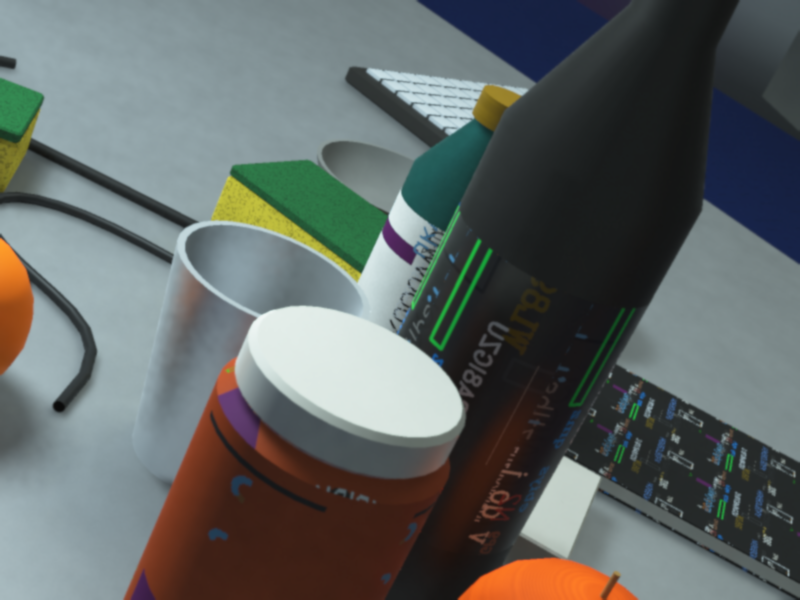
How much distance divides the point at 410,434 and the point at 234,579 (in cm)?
6.7

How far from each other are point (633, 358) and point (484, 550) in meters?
0.357

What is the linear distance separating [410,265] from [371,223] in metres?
0.116

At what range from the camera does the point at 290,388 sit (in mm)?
382

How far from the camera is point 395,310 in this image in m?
0.654

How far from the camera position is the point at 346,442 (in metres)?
0.380

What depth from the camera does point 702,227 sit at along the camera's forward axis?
1.154 m

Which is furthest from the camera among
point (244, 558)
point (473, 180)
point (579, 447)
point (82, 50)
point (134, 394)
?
point (82, 50)

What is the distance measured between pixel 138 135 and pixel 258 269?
0.958 feet

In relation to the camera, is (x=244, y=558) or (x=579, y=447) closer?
(x=244, y=558)

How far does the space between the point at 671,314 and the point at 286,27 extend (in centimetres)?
42.3

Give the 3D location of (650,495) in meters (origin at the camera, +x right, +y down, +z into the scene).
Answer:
(0.122, 0.095, 0.679)

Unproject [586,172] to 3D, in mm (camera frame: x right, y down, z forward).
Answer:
(60, -41, 446)

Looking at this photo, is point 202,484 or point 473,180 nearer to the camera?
point 202,484

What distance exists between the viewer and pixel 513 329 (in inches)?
18.41

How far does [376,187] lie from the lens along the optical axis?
89.8 centimetres

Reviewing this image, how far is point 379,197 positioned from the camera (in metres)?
0.892

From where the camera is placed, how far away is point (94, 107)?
0.837m

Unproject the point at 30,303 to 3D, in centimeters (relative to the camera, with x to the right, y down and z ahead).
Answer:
(-13.8, 0.1, 52.1)

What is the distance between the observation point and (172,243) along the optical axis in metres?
0.722

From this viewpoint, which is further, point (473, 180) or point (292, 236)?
point (292, 236)

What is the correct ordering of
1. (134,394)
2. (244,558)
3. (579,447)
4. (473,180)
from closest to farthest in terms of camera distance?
(244,558)
(473,180)
(134,394)
(579,447)

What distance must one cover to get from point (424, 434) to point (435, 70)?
878 mm
